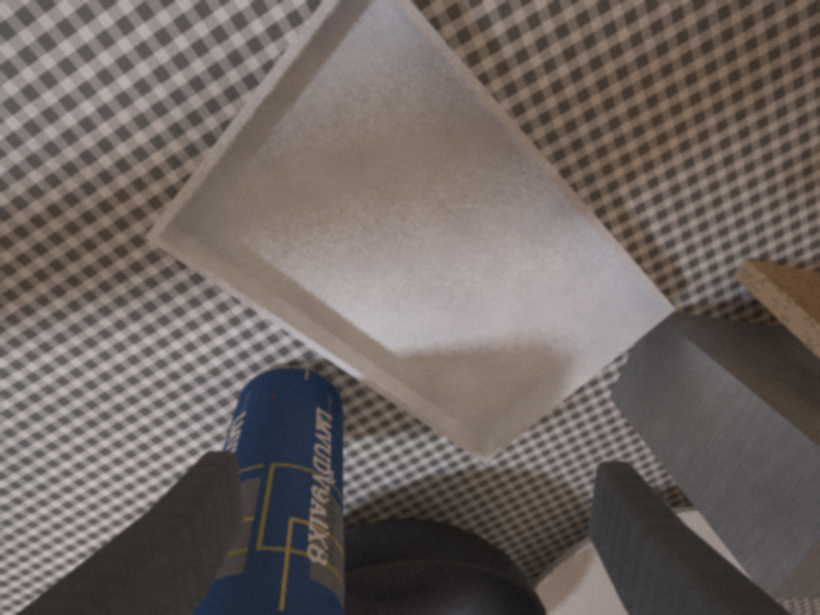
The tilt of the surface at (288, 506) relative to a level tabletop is 90 deg.
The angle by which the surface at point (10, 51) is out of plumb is 90 deg.
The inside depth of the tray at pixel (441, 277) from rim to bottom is 1.7 centimetres.
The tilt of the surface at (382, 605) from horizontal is 6 deg.
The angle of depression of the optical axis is 61 deg.
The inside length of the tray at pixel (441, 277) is 19.0 centimetres.
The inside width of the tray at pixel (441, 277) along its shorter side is 11.8 centimetres.
